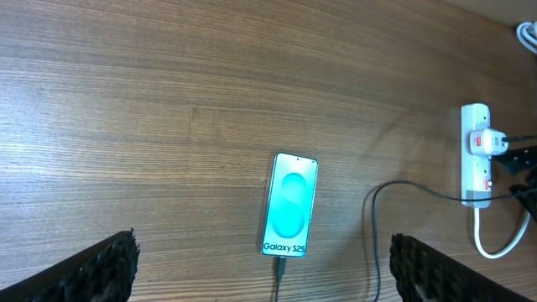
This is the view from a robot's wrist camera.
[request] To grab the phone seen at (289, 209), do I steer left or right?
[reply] right
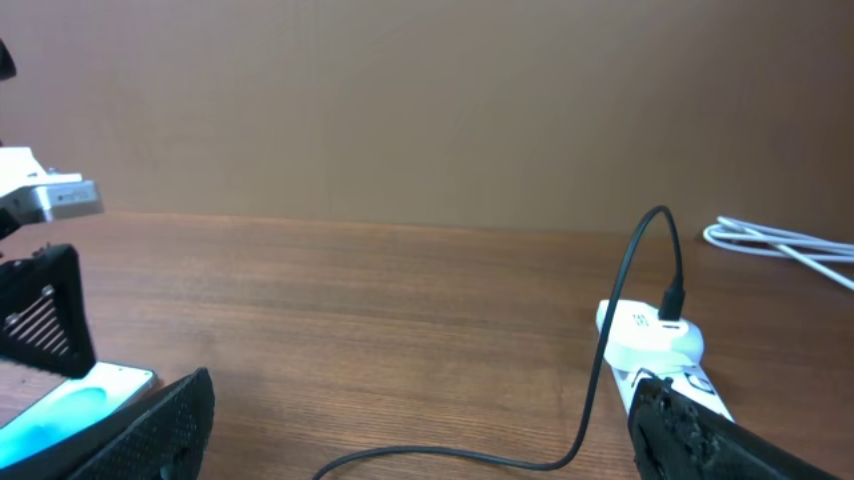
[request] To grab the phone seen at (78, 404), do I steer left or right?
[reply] left
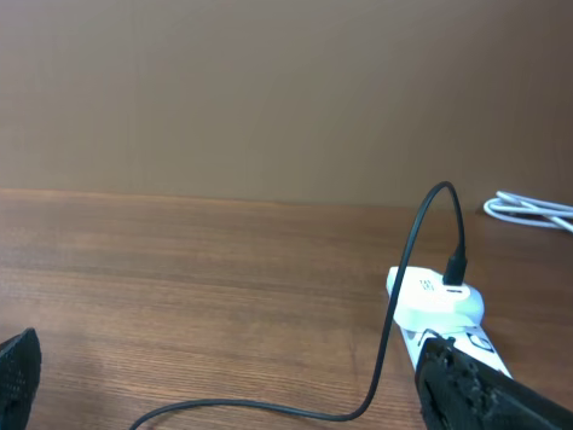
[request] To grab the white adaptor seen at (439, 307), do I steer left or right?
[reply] right
